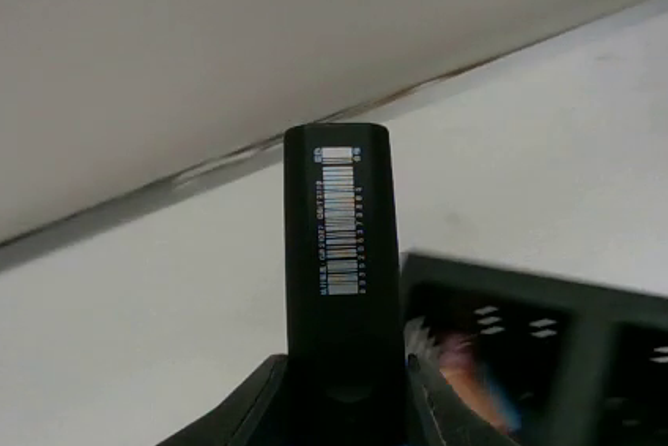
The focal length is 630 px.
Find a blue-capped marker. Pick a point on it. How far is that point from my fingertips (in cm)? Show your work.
Where the fingertips would meet: at (351, 369), depth: about 14.9 cm
Blue-capped marker: at (344, 306), depth: about 13.6 cm
Forward = object depth - fingertip depth = 13.6 - 14.9 = -1.3 cm
Right of the fingertips: about -0.1 cm
Down from the fingertips: about -1.5 cm
Distance = sqrt(forward^2 + right^2 + down^2) = sqrt((-1.3)^2 + (-0.1)^2 + (-1.5)^2) = 2.0 cm
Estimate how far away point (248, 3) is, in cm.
45.1
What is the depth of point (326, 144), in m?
0.138
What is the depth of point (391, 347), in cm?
13.9
